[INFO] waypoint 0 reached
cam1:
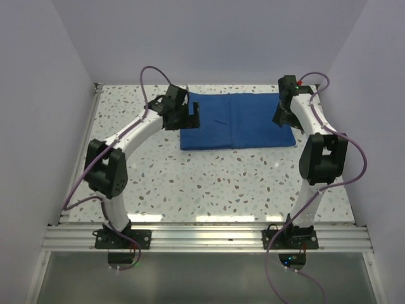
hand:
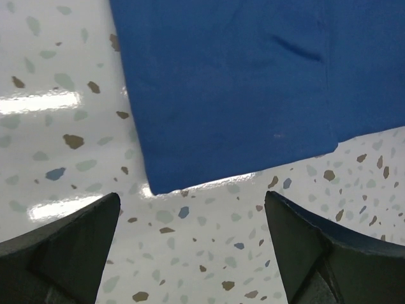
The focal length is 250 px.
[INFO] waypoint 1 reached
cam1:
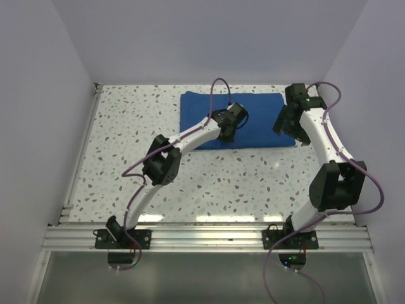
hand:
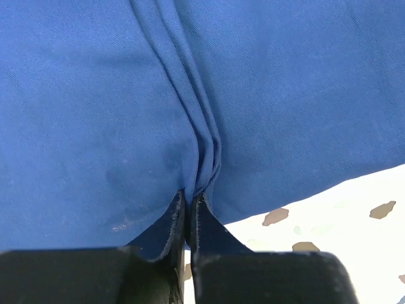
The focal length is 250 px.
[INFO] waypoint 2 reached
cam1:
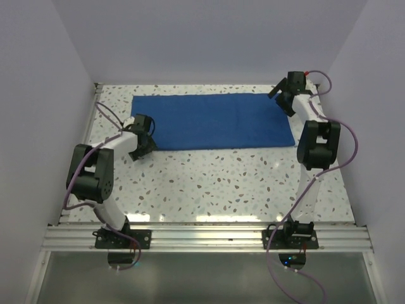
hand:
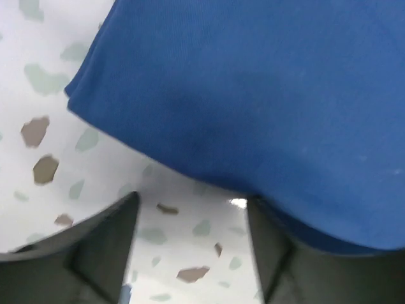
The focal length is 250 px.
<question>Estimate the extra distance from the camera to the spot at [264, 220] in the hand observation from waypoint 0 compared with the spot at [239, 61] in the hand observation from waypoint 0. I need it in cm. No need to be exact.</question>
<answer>5</answer>
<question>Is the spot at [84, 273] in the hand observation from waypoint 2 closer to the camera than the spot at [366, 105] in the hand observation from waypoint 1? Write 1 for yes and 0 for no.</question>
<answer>1</answer>
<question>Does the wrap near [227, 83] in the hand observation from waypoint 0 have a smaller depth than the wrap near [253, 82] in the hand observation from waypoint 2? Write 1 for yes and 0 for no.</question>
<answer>0</answer>
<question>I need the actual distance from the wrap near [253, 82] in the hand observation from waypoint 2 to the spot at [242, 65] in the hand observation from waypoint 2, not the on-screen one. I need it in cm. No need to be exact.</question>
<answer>1</answer>
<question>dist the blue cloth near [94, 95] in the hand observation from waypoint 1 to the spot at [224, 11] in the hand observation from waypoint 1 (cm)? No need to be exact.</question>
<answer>9</answer>
